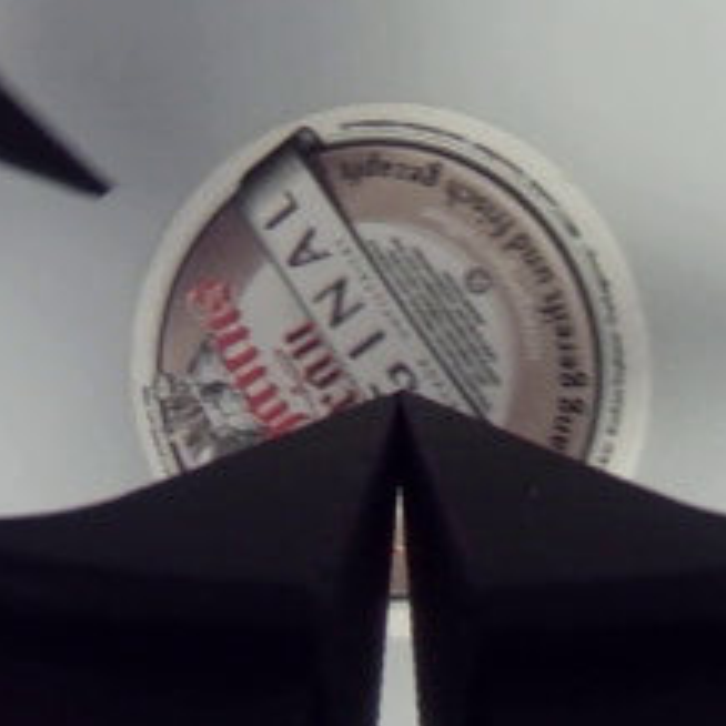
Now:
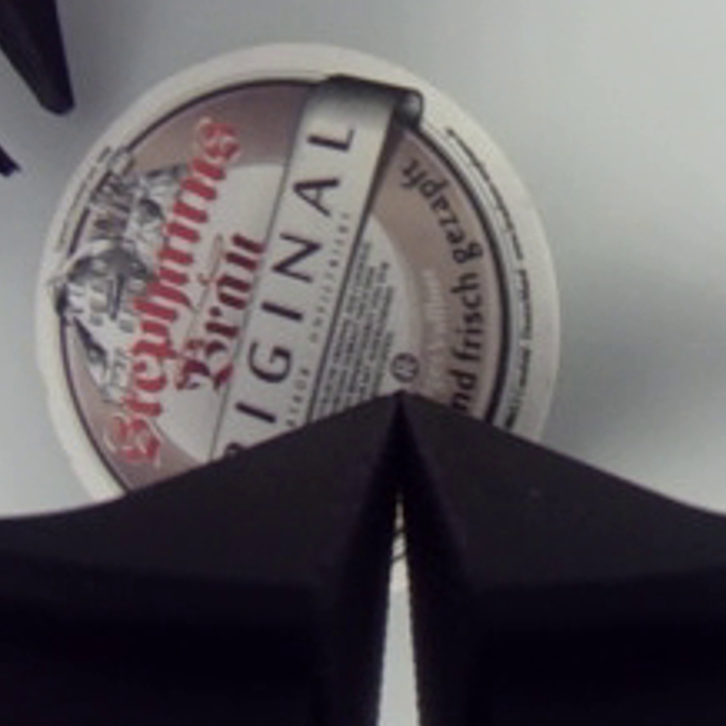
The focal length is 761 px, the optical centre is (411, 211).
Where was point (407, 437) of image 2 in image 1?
on the gripper
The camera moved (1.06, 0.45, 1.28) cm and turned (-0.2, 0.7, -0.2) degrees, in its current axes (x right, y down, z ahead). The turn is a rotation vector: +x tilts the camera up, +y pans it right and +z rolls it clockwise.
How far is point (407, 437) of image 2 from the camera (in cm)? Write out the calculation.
Same point in image 1: it moves with the camera, so can't triangulate
Estimated depth ≈ 10.9 cm
